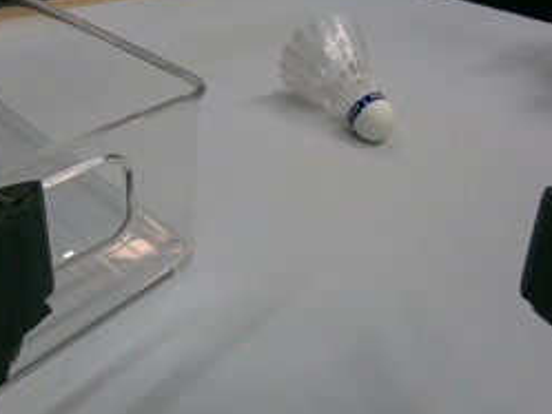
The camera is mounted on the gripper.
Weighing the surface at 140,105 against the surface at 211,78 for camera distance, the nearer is the surface at 140,105.
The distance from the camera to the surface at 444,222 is two hundred forty-eight millimetres.
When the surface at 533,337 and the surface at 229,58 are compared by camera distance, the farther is the surface at 229,58.
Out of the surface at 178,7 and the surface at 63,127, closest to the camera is the surface at 63,127.
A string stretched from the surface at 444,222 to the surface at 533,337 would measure sixty-eight millimetres.
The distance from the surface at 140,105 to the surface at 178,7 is three hundred nine millimetres.
